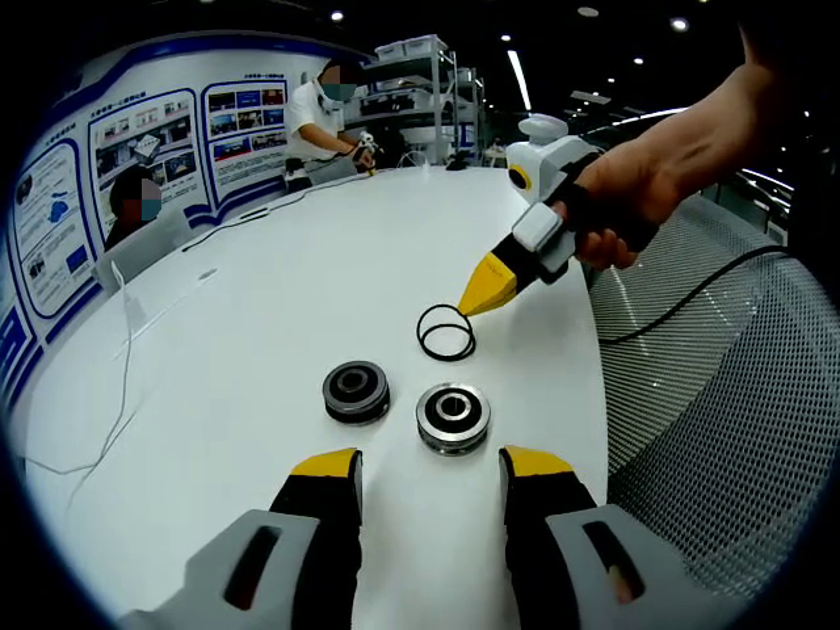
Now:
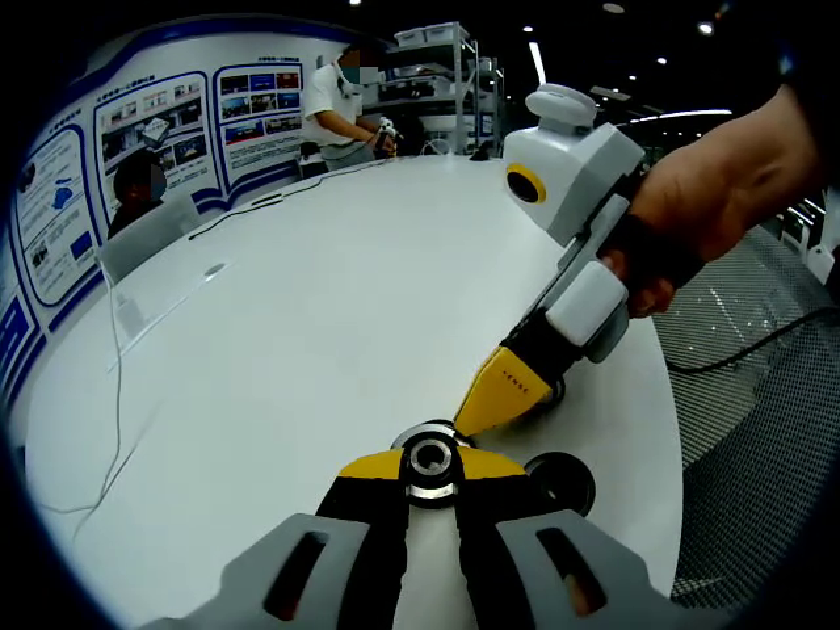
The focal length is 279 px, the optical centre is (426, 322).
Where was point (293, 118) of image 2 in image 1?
[279, 134]
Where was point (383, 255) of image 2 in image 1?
[352, 254]
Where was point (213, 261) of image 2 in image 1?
[207, 267]
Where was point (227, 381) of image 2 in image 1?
[221, 351]
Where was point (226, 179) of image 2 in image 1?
[215, 195]
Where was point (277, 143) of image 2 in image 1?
[264, 159]
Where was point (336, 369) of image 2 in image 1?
[306, 335]
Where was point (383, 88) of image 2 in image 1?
[365, 102]
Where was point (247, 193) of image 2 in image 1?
[235, 209]
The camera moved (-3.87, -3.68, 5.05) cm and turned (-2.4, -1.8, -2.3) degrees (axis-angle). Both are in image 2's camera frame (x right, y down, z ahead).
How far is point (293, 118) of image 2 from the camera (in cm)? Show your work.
Same point in image 1: (279, 134)
Lens distortion: too large to triangulate
Estimated depth ~ 187.2 cm
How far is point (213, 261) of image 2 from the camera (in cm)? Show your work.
Same point in image 1: (207, 267)
Lens distortion: too large to triangulate
Estimated depth ~ 39.5 cm
